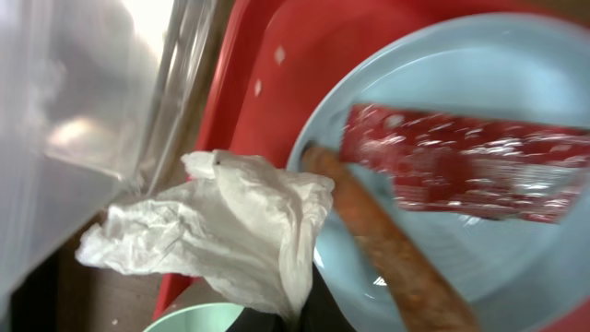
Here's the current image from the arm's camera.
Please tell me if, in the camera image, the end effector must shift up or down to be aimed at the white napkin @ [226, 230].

up

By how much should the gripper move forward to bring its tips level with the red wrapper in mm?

60 mm

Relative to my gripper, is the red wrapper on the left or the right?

right

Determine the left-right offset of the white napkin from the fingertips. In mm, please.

19 mm left

